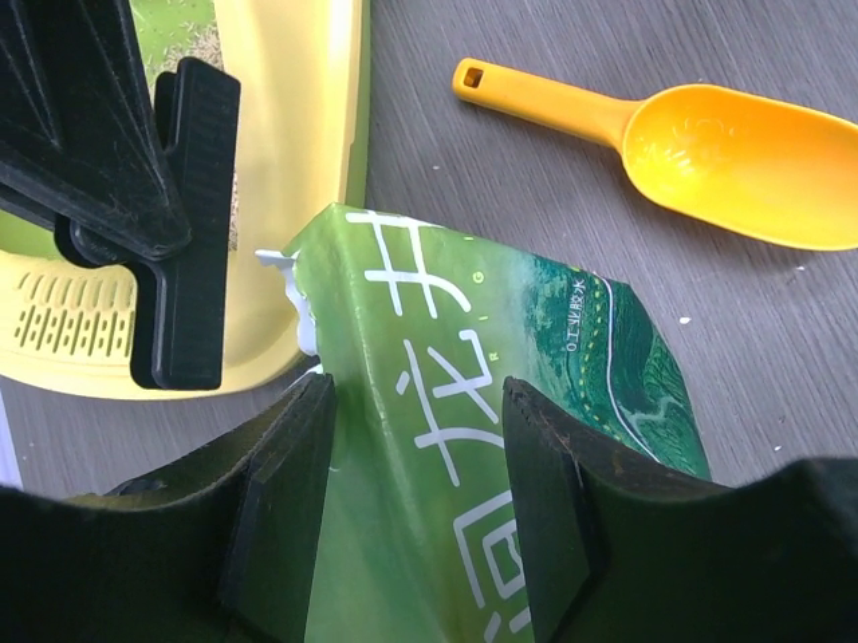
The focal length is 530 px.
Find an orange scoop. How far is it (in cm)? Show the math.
Pixel: (764, 168)
Edges: (646, 196), (673, 88)
Span in the image = sqrt((673 - 646)^2 + (196 - 88)^2) = 111 px
Physical span: about 5.2 cm
Depth = focal length * physical span / span in the image = 530 * 5.2 / 111 = 24.8 cm
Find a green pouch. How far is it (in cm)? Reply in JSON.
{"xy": [424, 314], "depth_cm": 15.6}
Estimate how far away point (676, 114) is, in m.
0.260
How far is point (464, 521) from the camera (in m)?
0.137
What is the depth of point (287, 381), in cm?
35.9
